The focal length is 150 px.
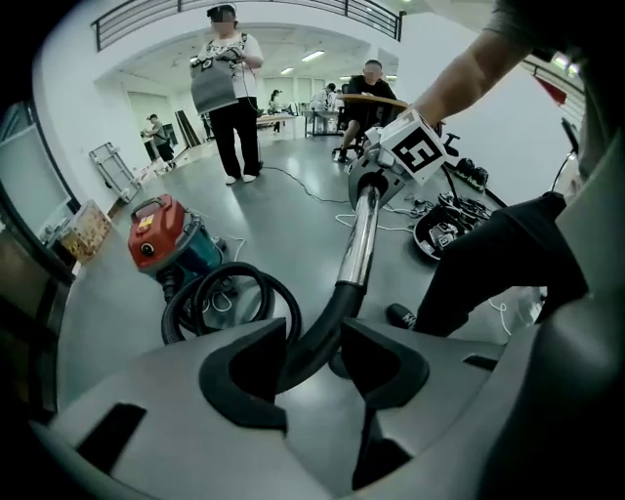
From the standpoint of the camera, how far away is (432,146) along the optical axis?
13.9cm

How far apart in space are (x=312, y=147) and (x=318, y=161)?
26.82 inches

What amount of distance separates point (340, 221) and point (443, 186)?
1.869 meters

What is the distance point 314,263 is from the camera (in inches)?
29.48

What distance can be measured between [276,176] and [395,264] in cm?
131.6

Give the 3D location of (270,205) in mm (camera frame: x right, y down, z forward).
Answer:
(-310, -309, 1063)

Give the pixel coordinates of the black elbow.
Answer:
(317,332)

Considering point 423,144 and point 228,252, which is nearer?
point 423,144

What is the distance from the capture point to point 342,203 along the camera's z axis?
1.098 metres

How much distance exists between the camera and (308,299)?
62.7cm

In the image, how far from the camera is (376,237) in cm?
87.2

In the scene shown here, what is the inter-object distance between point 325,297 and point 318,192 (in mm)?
869

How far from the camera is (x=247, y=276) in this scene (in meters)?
0.684

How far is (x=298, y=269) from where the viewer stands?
72.3cm

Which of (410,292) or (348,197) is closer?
(410,292)

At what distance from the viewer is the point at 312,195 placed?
115.2cm

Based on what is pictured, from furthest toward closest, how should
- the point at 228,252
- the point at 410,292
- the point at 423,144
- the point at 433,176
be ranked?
1. the point at 433,176
2. the point at 228,252
3. the point at 410,292
4. the point at 423,144

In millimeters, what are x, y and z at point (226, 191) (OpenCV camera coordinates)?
(-803, -511, 1216)
